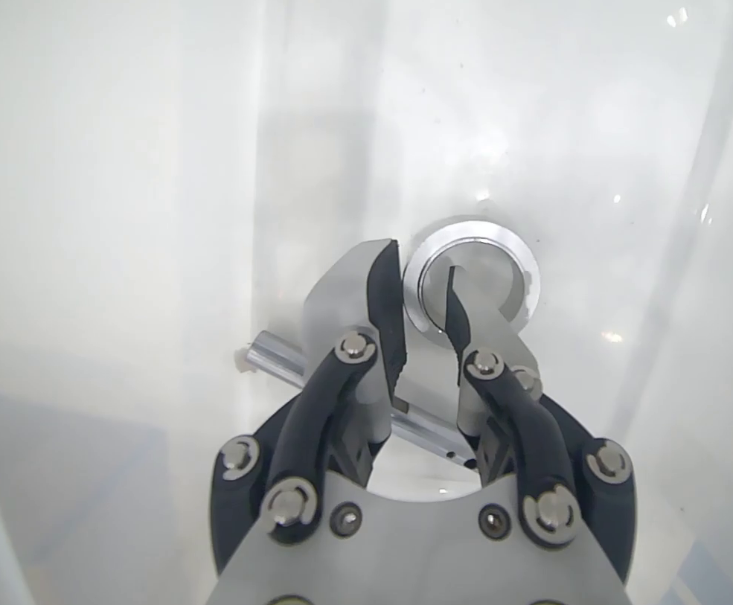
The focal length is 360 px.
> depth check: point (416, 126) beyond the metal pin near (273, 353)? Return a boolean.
false
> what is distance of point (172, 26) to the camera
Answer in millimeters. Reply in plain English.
Point (172, 26) appears at a camera distance of 116 millimeters.
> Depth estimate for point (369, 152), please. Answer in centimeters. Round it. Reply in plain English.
Looking through the camera, point (369, 152) is about 12 centimeters away.
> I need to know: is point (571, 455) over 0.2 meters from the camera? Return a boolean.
false
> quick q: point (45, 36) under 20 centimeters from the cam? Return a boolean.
true
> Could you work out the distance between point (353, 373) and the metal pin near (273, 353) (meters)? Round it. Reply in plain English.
The Euclidean distance from point (353, 373) to the metal pin near (273, 353) measures 0.07 meters.
